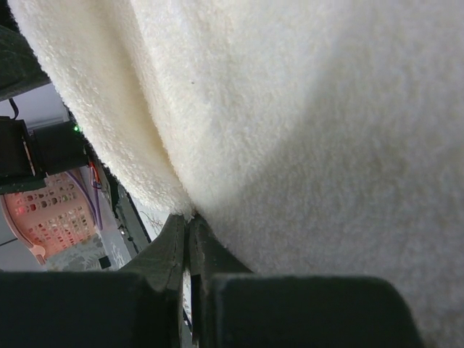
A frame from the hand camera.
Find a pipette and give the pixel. not found
Locate the towel and estimate the distance from the camera (centimetres). (330, 109), 6.3 cm
